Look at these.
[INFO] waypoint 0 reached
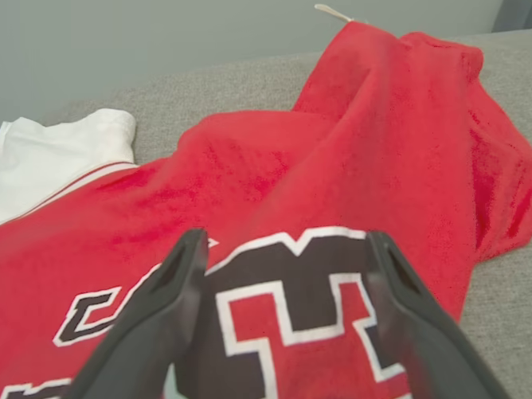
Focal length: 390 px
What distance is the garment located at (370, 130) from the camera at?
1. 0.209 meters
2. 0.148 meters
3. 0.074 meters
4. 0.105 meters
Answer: 2.
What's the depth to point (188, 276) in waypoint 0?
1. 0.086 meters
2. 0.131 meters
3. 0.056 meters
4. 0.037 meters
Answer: 1.
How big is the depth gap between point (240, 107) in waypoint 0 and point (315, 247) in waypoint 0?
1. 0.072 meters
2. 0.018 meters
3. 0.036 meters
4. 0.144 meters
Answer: 4.
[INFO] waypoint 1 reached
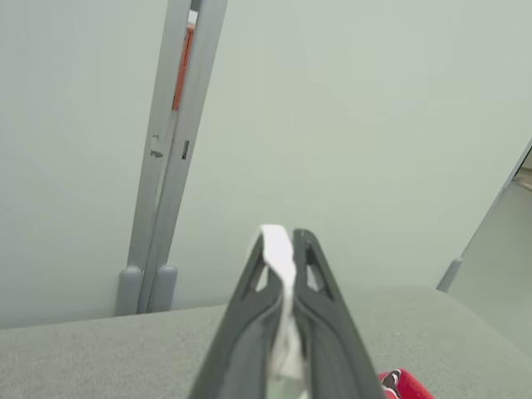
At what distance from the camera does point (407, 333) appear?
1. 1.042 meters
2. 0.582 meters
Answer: 2.
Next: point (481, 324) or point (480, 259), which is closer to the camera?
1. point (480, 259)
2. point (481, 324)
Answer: 2.
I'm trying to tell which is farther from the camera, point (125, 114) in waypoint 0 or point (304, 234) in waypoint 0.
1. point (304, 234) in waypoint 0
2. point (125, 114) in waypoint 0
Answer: 2.
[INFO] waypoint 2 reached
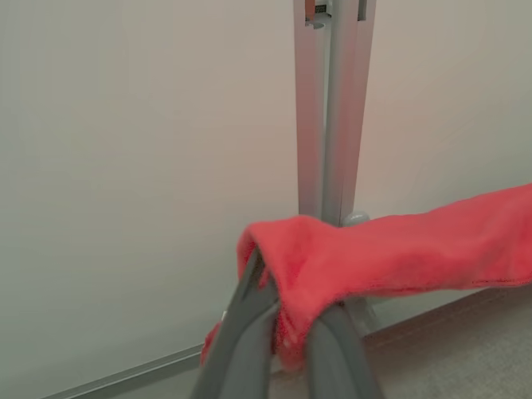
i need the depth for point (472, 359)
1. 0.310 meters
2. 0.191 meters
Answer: 2.
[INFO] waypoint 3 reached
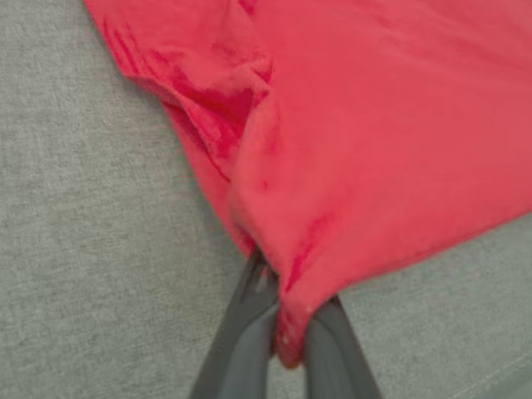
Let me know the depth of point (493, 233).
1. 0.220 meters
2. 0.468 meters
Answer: 1.
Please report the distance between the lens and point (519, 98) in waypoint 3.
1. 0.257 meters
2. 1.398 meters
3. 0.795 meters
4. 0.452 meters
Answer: 1.
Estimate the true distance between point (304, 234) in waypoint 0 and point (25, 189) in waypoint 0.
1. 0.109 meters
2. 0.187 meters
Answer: 2.
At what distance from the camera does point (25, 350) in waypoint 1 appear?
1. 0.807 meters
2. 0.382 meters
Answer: 2.
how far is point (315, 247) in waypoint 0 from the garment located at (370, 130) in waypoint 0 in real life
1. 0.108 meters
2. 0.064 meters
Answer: 2.
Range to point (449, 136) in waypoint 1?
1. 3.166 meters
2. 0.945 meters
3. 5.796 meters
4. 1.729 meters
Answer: 2.
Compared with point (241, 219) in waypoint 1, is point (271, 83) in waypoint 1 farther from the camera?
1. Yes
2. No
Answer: 2.
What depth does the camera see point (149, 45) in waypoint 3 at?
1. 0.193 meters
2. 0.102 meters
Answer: 1.
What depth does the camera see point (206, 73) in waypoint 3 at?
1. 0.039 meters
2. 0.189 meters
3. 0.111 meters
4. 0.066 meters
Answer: 2.
